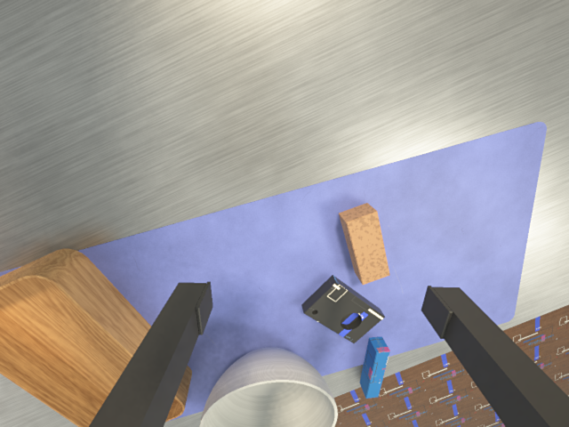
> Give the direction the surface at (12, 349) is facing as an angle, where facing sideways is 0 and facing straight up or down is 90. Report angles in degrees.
0
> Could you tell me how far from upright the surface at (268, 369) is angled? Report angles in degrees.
10
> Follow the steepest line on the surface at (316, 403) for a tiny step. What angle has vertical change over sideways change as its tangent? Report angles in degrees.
65
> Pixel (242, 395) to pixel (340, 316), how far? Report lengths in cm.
16.3
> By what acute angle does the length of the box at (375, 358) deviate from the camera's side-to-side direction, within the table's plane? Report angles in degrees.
89
